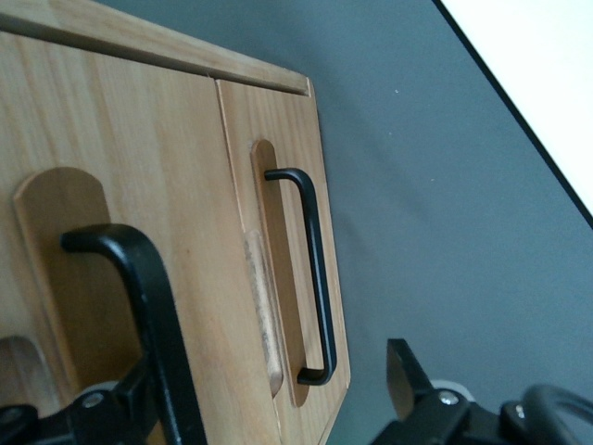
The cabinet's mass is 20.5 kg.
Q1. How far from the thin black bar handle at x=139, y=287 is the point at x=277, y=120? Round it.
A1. Roughly 0.20 meters.

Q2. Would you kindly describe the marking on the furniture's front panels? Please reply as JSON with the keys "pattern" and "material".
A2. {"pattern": "grain", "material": "wood"}

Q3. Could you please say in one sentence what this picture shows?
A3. It shows a tilted close-up of a light wooden cabinet with two black handles on wooden backing plates, against a blue-grey background, with parts of a black gripper at the bottom edge.

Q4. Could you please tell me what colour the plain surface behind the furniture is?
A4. Blue-grey

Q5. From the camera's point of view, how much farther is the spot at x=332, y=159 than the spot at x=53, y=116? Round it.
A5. Roughly 0.25 meters.

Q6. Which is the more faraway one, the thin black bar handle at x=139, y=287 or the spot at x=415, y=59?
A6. The spot at x=415, y=59.

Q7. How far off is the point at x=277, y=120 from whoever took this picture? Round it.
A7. Roughly 0.28 meters.

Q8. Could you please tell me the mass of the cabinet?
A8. 20.5 kg

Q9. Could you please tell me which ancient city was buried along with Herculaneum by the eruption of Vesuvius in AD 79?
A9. Pompeii

